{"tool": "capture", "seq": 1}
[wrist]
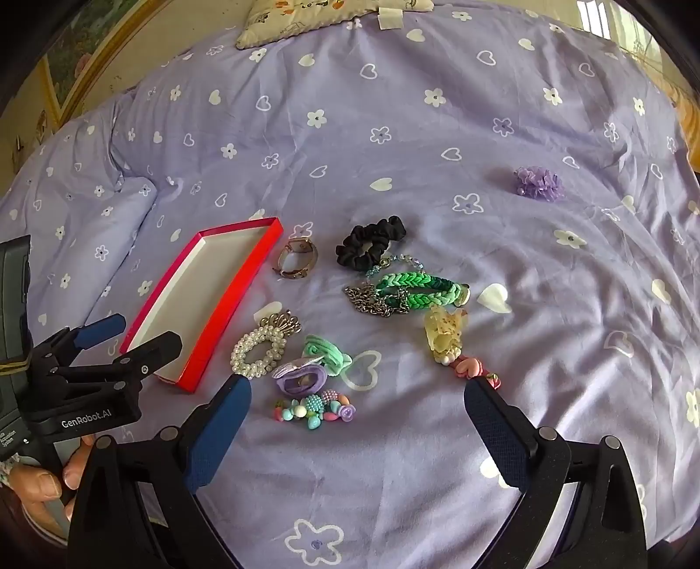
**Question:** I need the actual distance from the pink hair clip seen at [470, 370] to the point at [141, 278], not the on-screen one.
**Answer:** approx. 25.8 inches

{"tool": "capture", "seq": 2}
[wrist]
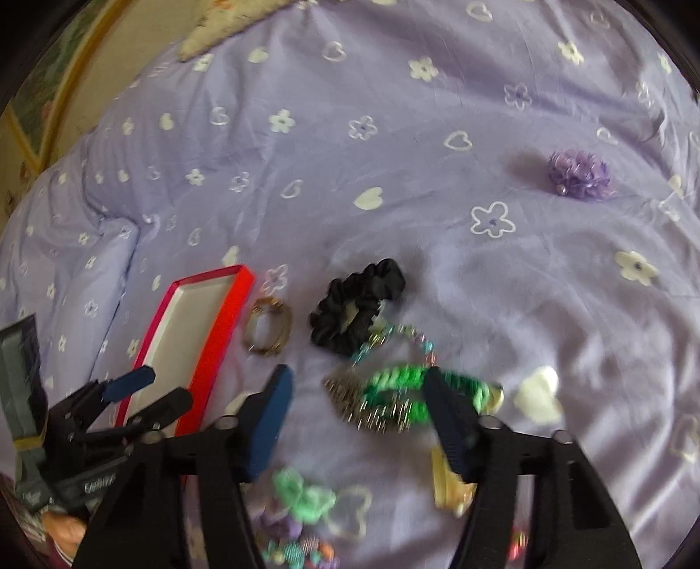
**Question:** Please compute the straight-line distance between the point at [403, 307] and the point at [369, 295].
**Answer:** approx. 1.1 inches

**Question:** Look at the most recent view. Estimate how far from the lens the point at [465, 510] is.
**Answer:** approx. 4.3 inches

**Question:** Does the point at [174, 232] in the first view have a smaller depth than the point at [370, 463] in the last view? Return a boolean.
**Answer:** false

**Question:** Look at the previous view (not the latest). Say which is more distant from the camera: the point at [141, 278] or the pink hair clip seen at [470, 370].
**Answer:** the point at [141, 278]

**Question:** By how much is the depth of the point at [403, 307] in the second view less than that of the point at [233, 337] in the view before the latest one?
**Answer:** 3.3 inches

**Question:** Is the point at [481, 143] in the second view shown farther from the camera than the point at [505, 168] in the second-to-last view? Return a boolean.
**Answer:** false

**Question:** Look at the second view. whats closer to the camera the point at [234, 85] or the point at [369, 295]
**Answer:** the point at [369, 295]

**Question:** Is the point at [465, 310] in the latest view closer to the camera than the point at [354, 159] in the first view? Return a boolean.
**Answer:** true

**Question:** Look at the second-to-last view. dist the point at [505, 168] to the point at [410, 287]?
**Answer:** approx. 11.8 inches

